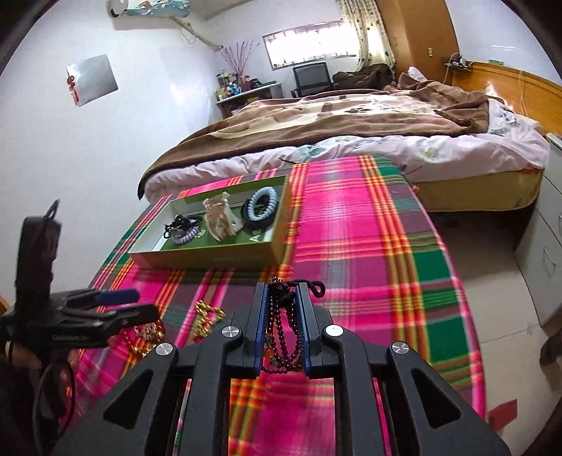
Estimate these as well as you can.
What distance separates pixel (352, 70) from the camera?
~193.3 cm
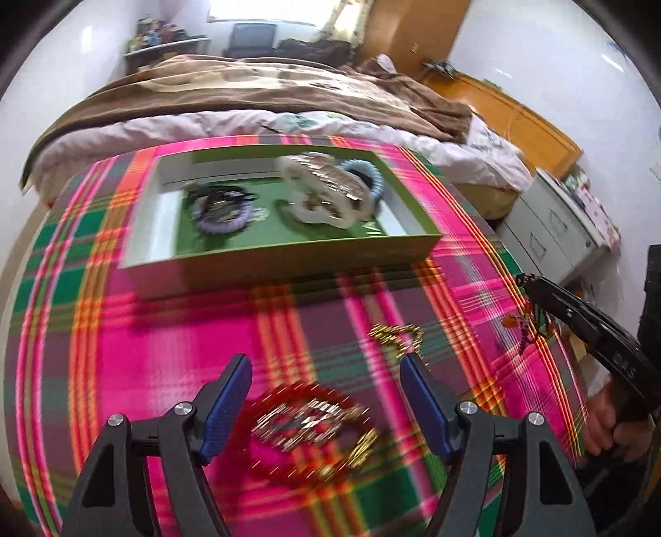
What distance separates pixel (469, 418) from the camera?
~6.7 cm
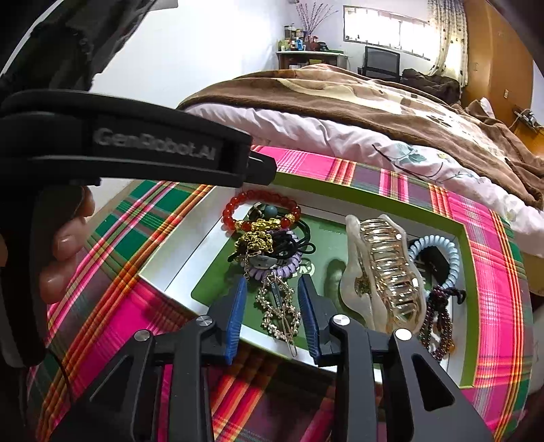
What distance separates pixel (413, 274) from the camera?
~10.0 cm
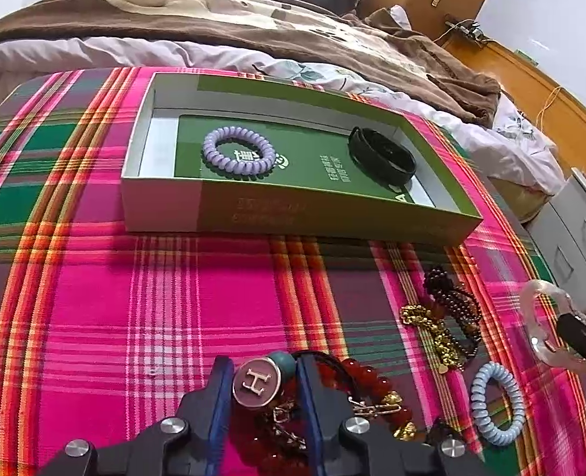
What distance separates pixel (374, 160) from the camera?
~25.6 cm
